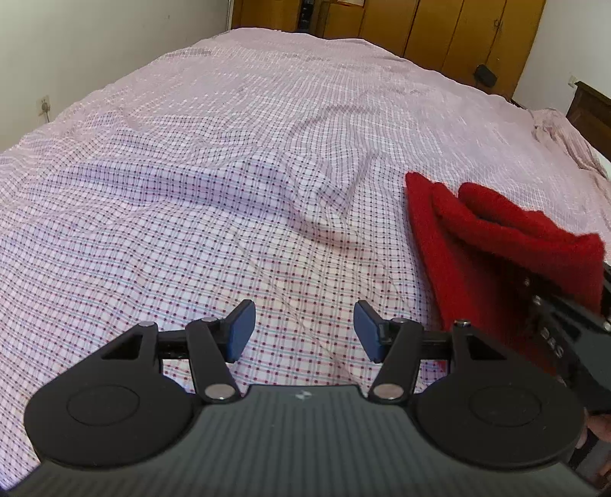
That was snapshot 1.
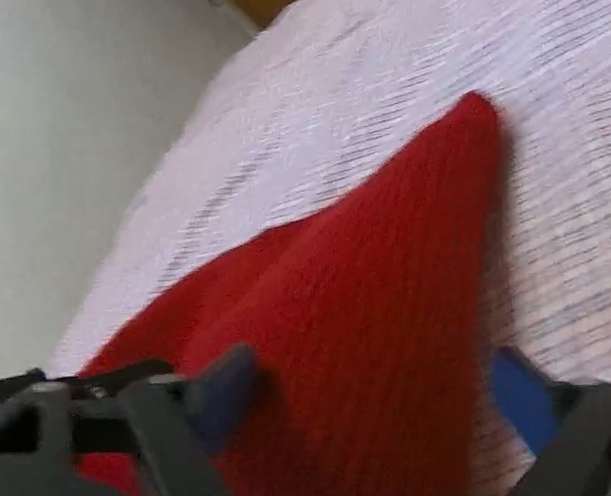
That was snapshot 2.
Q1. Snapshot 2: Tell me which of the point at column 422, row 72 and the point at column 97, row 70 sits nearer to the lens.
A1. the point at column 422, row 72

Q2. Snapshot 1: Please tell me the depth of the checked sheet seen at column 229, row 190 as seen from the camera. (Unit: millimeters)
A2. That's 239 mm.

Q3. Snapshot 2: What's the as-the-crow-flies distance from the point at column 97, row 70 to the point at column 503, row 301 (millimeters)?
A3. It comes to 2507 mm.

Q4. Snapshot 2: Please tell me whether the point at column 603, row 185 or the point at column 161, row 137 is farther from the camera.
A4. The point at column 161, row 137 is the more distant one.

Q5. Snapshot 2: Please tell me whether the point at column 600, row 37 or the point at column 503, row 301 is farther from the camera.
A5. That's the point at column 600, row 37.

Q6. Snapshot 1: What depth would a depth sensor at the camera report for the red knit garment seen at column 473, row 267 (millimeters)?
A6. The depth is 212 mm.

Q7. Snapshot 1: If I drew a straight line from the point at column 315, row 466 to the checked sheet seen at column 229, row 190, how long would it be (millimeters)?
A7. ~228 mm

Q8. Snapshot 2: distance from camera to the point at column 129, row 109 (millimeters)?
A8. 2368 mm.

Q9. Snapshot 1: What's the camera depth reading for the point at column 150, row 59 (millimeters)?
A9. Depth: 1487 mm.

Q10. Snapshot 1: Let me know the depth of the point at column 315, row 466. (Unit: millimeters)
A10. Maybe 39 mm.

